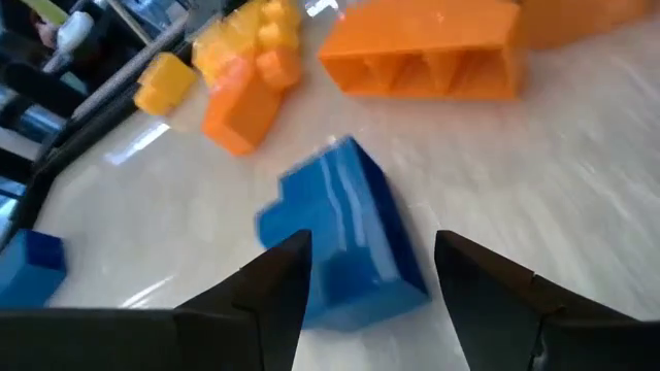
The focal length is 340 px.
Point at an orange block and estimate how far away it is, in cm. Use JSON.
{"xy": [420, 47], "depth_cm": 13.9}
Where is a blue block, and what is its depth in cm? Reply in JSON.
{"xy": [335, 202], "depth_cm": 12.2}
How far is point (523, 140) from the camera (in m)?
0.129
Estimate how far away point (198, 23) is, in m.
0.339
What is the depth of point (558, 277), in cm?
10.3
